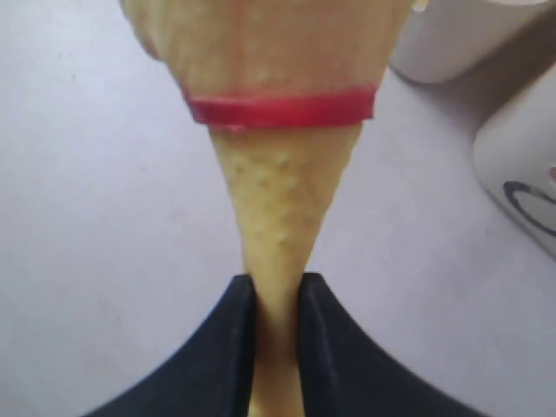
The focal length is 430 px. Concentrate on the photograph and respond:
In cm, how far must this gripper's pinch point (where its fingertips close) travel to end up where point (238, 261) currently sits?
26.6

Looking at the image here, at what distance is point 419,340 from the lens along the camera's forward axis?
1.221ft

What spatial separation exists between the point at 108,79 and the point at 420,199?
1.026 ft

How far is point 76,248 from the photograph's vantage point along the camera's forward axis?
38.3cm

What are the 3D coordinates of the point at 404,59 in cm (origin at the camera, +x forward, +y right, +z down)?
(37.9, 11.2, -11.6)

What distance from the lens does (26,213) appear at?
38.8cm

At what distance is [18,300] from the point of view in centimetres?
37.5

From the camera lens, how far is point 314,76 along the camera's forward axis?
77mm

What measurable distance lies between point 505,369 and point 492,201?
0.145 m

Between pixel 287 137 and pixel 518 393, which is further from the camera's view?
pixel 518 393

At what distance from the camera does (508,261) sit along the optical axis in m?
0.384

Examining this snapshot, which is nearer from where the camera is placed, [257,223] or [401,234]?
[257,223]

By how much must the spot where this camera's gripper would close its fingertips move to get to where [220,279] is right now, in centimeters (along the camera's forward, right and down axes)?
(25.9, -5.0, 4.7)

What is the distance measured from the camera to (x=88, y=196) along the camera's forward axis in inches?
15.38

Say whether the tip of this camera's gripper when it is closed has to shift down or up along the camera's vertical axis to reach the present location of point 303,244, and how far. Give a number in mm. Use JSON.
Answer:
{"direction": "up", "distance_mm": 19}

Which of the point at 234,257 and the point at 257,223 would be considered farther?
the point at 234,257

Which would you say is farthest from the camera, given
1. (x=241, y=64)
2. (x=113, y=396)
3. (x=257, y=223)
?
(x=113, y=396)

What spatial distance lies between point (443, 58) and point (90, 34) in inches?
12.68

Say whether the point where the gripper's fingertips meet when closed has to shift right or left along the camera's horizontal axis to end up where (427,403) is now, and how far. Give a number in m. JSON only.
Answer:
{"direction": "right", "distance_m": 0.022}

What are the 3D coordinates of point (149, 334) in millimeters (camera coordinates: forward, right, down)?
(371, -110, 123)

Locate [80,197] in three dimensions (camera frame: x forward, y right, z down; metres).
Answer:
(0.391, -0.178, 0.006)

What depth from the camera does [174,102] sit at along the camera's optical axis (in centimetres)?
40.5

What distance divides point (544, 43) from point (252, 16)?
0.443 metres

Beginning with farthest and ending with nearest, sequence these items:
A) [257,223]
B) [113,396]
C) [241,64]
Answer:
[113,396] > [257,223] > [241,64]

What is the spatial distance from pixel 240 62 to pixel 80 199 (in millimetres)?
359

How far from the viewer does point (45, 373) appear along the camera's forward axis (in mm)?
365
